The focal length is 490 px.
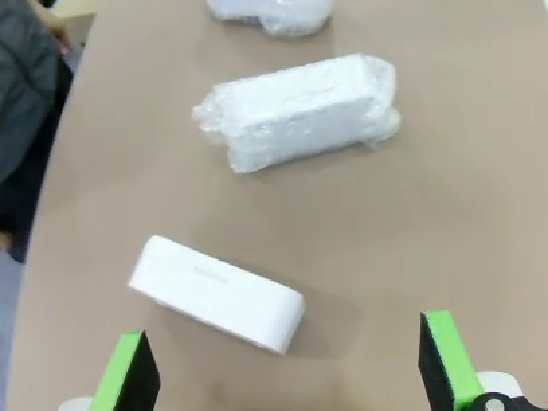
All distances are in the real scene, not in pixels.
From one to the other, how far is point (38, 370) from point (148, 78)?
13.40 inches

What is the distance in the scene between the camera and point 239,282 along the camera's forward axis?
368 millimetres

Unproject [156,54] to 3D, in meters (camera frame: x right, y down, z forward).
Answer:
(-0.140, -0.179, 0.551)

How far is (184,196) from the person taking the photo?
0.478m

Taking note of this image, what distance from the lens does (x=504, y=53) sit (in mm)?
508

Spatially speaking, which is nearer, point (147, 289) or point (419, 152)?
point (147, 289)

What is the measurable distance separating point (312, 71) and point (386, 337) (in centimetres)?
24.5

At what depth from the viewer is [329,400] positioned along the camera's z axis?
1.290 feet

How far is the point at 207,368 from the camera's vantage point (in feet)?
1.358

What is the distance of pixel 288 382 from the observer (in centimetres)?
40.3

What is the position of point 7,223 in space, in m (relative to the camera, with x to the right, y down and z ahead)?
(-0.432, 0.031, 0.711)

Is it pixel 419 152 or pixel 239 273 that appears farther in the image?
pixel 419 152

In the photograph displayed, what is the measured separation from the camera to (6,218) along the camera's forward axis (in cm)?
70.2

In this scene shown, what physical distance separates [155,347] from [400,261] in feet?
0.779

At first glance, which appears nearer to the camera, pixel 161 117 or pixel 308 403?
pixel 308 403

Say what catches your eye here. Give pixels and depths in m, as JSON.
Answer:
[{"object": "bare white clock", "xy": [216, 294], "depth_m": 0.365}]

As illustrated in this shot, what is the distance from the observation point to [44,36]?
67.6 cm

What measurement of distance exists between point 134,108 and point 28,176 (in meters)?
0.279
